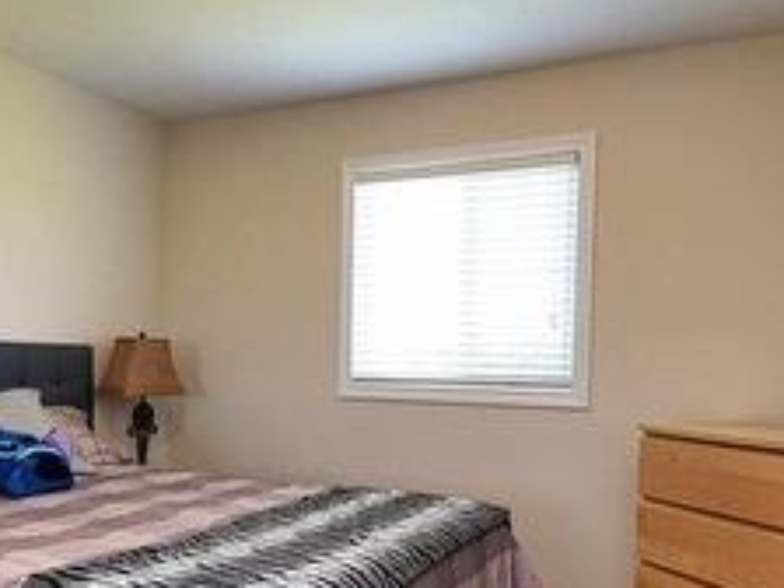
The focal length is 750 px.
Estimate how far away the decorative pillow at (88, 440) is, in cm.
304.3
